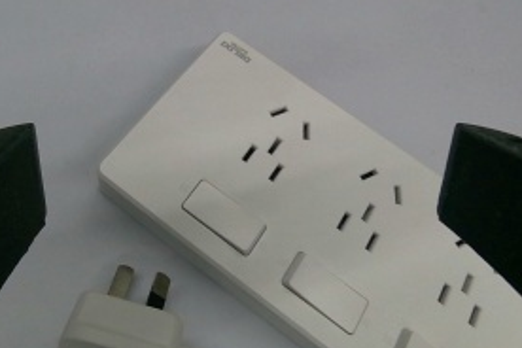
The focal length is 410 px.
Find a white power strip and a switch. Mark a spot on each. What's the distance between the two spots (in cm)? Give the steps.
White power strip: pixel (278, 193), depth ≈ 15.5 cm
Switch: pixel (208, 205), depth ≈ 14.9 cm
Gap in the image plane ≈ 2.6 cm
Depth gap = 15.5 - 14.9 = 0.6 cm
Straight-line distance = √(gap in the image plane² + depth gap²) = √(2.6² + 0.6²) = 2.7 cm
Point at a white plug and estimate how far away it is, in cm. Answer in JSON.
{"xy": [120, 330], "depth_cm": 12.1}
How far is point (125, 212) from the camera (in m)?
0.168
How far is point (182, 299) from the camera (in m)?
0.158
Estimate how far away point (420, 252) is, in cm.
15.4
